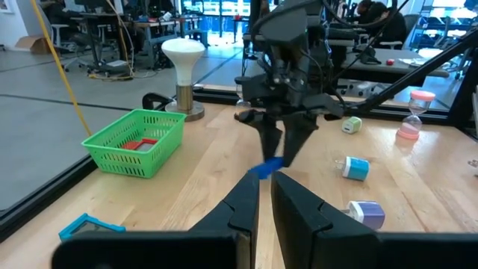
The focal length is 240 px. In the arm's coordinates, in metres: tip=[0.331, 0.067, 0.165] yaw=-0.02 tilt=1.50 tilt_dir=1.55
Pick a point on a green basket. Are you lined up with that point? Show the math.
Green basket: pixel (153, 124)
Spot straight below the gripper: below the picture
Gap right in the picture ≈ -0.184 m
Gap up in the picture ≈ 0.350 m
Picture right, in the arm's axes = (cos(yaw), sin(yaw)) = (cos(-0.02), sin(-0.02)) = (1.000, -0.020)
Picture up, in the arm's axes = (-sin(yaw), cos(yaw)) = (0.020, 1.000)
Move = gap right * picture right + gap up * picture up = -0.184 * (1.000, -0.020) + 0.350 * (0.020, 1.000) = (-0.177, 0.354) m
Target = tip + move = (0.331, 0.067) + (-0.177, 0.354) = (0.154, 0.421) m
Length of the move = sqrt((-0.177)^2 + 0.354^2) = 0.396 m
Lined up (within 0.02 m)? 0.396 >= 0.02, so no
